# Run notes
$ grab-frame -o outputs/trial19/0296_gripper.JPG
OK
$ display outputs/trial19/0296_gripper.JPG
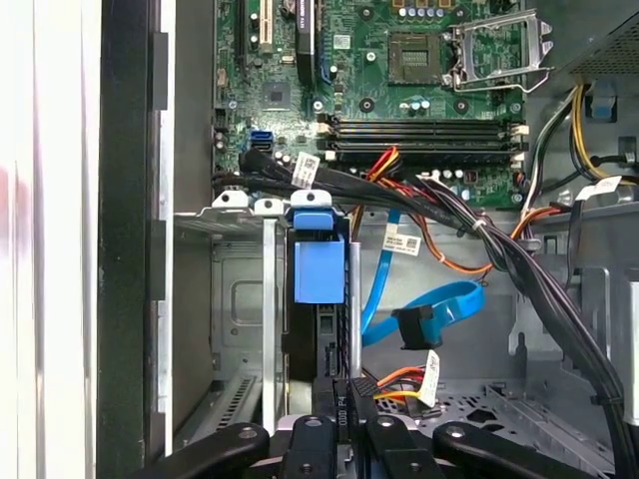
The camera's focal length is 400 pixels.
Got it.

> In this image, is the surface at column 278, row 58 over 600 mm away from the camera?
Nope.
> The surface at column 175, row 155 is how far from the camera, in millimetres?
163
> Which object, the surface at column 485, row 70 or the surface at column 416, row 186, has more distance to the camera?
surface at column 485, row 70
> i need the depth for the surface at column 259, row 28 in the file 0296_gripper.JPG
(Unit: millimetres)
308
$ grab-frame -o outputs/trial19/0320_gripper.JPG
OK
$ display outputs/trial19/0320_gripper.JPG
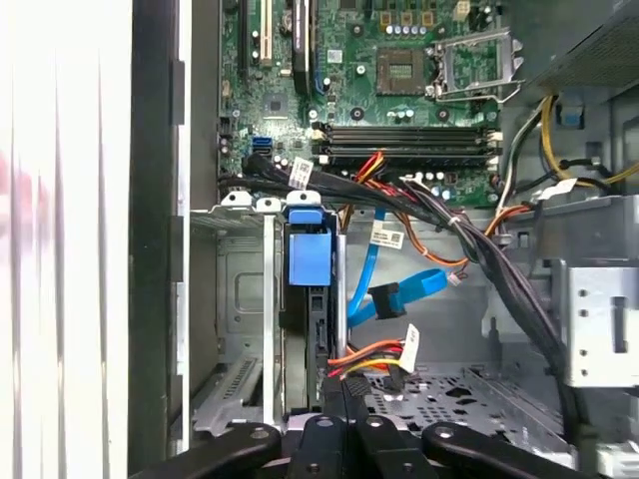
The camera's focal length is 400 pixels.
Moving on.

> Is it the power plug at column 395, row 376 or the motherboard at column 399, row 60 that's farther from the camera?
motherboard
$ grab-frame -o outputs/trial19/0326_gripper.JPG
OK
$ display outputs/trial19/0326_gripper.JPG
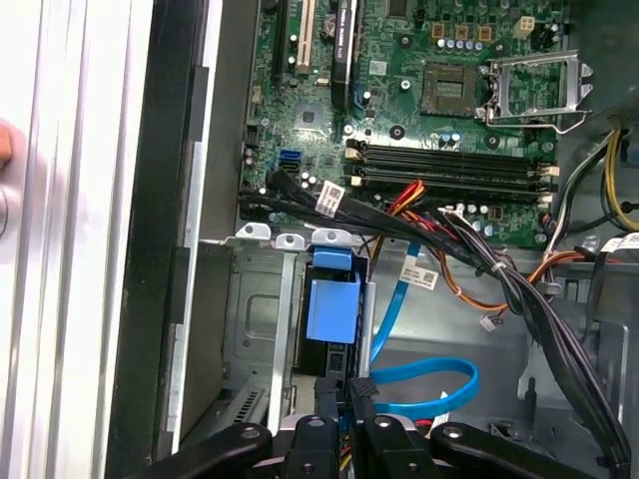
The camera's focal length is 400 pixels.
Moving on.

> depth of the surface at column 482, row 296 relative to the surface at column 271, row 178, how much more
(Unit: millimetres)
42
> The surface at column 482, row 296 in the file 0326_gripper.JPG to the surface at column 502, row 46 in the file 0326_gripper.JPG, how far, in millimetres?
202
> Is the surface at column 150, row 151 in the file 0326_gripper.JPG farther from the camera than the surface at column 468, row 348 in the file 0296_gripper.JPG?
Nope.
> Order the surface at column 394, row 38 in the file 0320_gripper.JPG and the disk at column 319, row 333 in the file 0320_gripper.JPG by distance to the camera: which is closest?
disk at column 319, row 333 in the file 0320_gripper.JPG
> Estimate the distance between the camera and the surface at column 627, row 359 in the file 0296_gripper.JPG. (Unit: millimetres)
170
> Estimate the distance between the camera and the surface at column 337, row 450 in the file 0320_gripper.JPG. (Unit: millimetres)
97
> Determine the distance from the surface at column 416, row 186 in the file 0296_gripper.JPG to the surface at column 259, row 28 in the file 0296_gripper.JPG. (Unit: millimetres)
177
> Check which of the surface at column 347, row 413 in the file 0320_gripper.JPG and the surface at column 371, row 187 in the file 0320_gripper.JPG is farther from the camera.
surface at column 371, row 187 in the file 0320_gripper.JPG
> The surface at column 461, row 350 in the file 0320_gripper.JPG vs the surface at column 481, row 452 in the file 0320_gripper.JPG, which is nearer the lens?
surface at column 481, row 452 in the file 0320_gripper.JPG
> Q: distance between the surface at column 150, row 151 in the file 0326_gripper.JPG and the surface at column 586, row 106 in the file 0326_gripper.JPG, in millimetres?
298
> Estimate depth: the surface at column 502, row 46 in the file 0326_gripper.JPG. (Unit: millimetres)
314
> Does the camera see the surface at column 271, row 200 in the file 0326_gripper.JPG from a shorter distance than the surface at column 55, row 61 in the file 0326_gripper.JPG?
Yep.
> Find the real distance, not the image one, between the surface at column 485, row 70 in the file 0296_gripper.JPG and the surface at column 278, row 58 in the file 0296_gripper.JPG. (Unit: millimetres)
166
